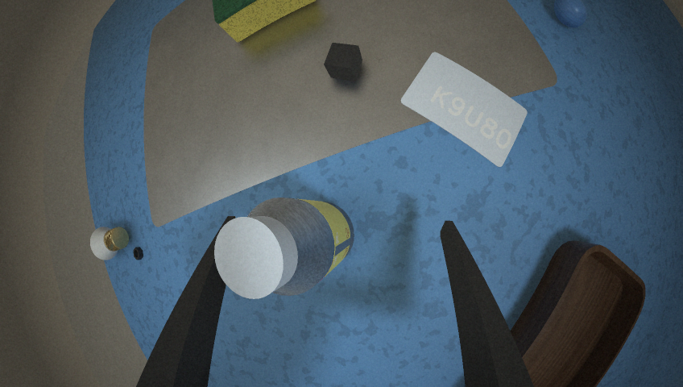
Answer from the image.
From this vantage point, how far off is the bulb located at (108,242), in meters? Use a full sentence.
The range from the camera to the bulb located at (108,242) is 0.194 m.
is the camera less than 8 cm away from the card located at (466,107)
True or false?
false
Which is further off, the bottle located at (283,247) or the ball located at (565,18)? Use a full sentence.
When the bottle located at (283,247) and the ball located at (565,18) are compared by camera distance, the farther is the ball.
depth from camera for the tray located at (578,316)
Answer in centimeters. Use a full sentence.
The z-distance from the camera to the tray located at (578,316) is 12.3 cm.
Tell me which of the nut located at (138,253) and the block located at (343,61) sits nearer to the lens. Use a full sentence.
Between the nut located at (138,253) and the block located at (343,61), the one closer to the camera is the block.
